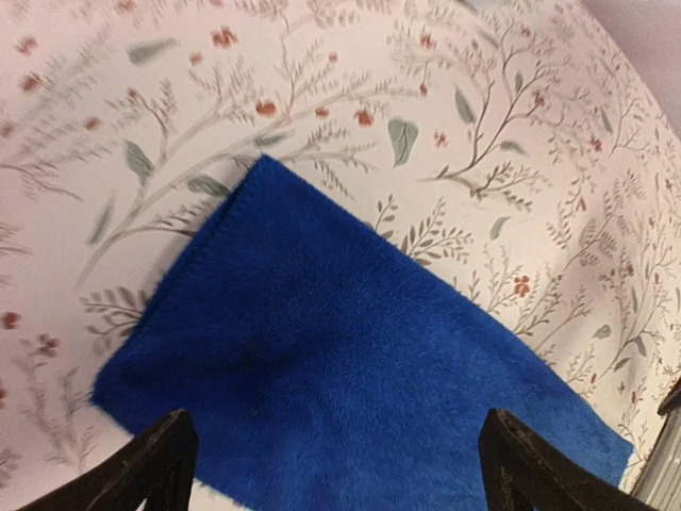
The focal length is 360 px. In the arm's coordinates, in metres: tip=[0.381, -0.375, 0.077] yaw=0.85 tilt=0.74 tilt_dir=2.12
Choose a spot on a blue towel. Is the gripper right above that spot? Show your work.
Blue towel: at (338, 378)
Where the gripper would land: (303, 402)
Gap right in the picture: about 0.017 m
Gap up in the picture: about 0.010 m
Picture right, in the arm's axes = (cos(yaw), sin(yaw)) = (cos(0.85), sin(0.85)) = (0.660, 0.751)
Picture up, in the arm's axes = (-sin(yaw), cos(yaw)) = (-0.751, 0.660)
Move = gap right * picture right + gap up * picture up = 0.017 * (0.660, 0.751) + 0.010 * (-0.751, 0.660) = (0.004, 0.019) m
Goal = tip + move = (0.381, -0.375) + (0.004, 0.019) = (0.385, -0.356) m
Distance to move = sqrt(0.004^2 + 0.019^2) = 0.019 m
Lined up (within 0.02 m)? 0.019 < 0.02, so yes
